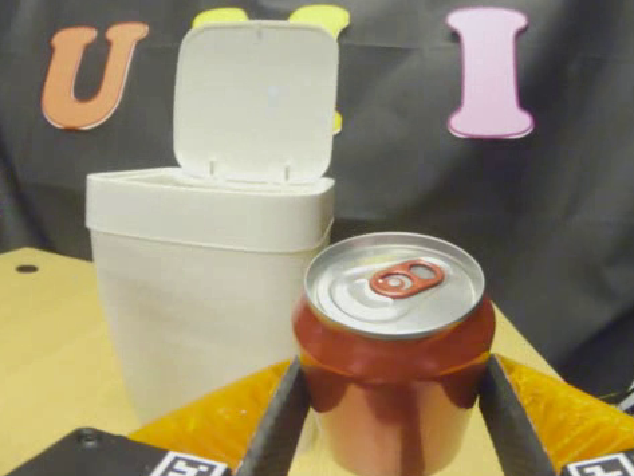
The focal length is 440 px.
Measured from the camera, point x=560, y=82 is 26.8 inches away.
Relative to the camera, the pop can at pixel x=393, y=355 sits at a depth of 4.3 inches.
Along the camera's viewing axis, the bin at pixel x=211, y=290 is 12.3 inches out.
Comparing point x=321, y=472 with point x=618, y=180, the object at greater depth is point x=618, y=180.
